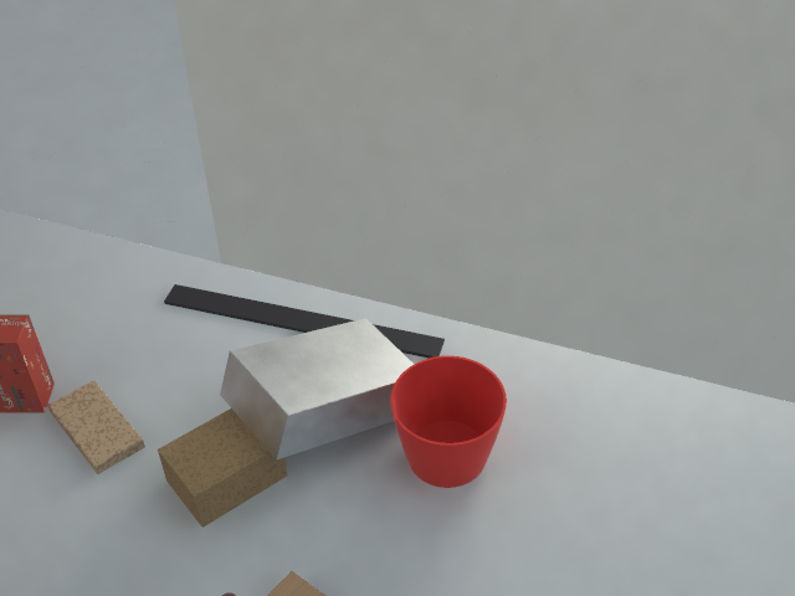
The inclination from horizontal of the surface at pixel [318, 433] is 90 deg.
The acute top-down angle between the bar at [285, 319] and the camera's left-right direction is 17 deg.
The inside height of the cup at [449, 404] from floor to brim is 5.8 cm.
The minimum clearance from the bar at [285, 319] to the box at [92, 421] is 9.6 cm.
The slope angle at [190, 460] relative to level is 0 deg.
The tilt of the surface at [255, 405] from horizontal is 70 deg.
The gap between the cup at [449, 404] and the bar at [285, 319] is 6.1 cm.
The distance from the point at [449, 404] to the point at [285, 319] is 16.4 cm.
